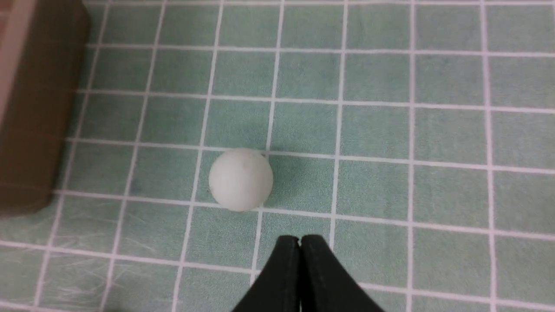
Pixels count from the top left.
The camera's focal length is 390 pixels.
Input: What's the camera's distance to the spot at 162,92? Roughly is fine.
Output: Approximately 31 cm.
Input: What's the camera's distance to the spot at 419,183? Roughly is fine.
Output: Approximately 29 cm.
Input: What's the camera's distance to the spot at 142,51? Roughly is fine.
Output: Approximately 32 cm.
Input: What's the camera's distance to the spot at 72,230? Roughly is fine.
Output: Approximately 30 cm.
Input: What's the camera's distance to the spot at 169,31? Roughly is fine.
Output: Approximately 32 cm.
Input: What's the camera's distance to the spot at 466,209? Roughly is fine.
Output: Approximately 28 cm.
